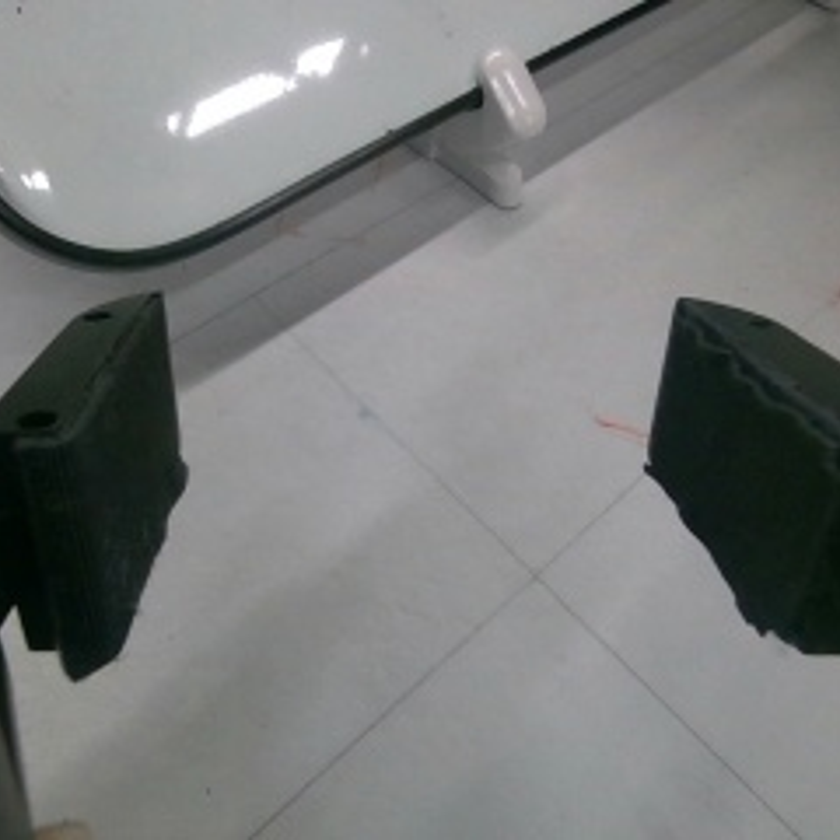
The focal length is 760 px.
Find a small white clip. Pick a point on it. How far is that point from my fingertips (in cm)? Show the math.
Where the fingertips would meet: pixel (404, 387), depth ≈ 10.8 cm
Small white clip: pixel (470, 145), depth ≈ 19.9 cm
Ahead = object depth − fingertip depth = 19.9 − 10.8 = 9.1 cm
Right of the fingertips ≈ 2.1 cm
Down from the fingertips ≈ -6.8 cm
Straight-line distance = √(ahead² + right² + down²) = √(9.1² + 2.1² + (-6.8)²) = 11.6 cm
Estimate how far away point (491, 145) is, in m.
0.19
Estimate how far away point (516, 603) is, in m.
0.15
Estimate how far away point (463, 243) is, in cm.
19.9
